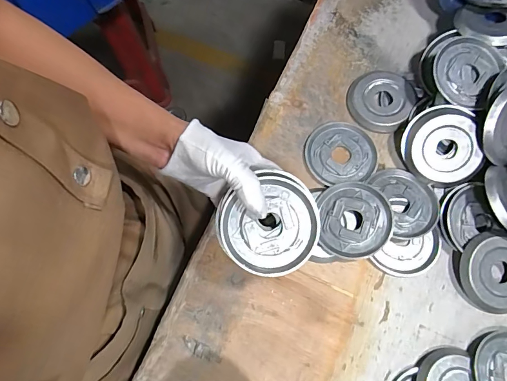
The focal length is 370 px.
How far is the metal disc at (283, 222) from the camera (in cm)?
33.0
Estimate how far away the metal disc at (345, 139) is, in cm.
44.4
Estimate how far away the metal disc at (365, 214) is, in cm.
40.7
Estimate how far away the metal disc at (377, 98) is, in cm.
46.3
